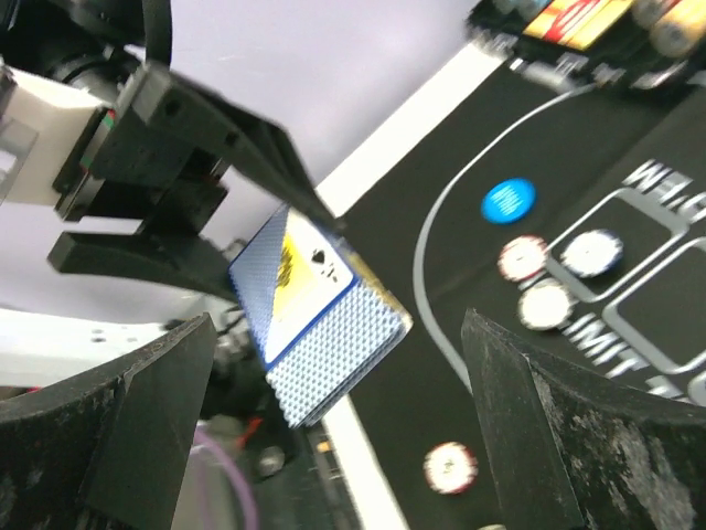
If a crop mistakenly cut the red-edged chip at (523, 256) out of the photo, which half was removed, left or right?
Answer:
Right.
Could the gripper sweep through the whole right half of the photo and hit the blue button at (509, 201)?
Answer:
Yes.
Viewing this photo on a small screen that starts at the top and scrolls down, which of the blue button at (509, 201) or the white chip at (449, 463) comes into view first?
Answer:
The blue button.
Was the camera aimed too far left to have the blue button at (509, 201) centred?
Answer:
Yes.
